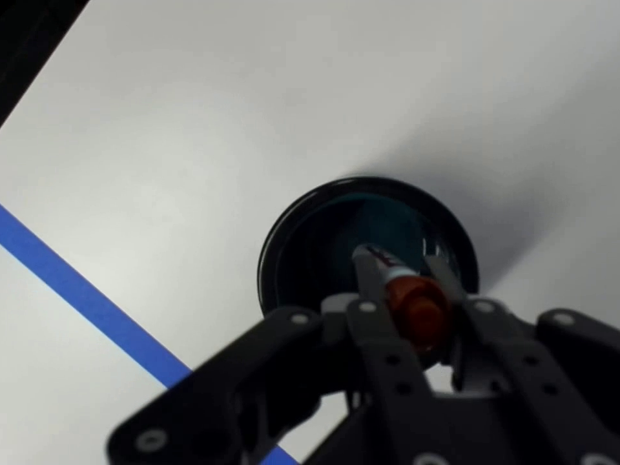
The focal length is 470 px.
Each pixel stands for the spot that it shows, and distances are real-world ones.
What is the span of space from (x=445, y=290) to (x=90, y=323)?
28.6 centimetres

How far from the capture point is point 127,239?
328mm

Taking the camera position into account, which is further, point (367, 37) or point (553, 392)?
point (367, 37)

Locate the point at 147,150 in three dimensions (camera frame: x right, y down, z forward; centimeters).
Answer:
(-10.8, -5.5, 31.6)

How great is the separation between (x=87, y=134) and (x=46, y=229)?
0.245ft

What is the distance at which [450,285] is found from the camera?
14.3cm

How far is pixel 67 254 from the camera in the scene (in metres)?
0.333

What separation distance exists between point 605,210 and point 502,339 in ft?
0.792

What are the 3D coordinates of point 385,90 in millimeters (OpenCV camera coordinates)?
(47, -89, 297)

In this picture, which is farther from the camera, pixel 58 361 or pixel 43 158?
pixel 58 361

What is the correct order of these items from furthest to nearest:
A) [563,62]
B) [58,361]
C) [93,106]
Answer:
[58,361] → [93,106] → [563,62]

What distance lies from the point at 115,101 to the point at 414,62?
0.194 m

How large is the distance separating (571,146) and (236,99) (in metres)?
0.212

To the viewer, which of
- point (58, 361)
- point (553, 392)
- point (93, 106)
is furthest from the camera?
point (58, 361)

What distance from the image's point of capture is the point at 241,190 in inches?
12.44

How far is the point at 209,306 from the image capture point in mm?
333

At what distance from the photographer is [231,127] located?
0.309 meters

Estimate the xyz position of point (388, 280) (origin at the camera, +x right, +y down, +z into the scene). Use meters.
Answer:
(0.025, 0.015, 0.149)

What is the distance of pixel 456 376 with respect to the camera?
136mm

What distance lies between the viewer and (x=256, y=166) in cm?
31.2

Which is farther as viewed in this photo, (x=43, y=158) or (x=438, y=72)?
(x=43, y=158)

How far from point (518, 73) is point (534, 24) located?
29 millimetres

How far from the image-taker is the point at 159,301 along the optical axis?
0.335m
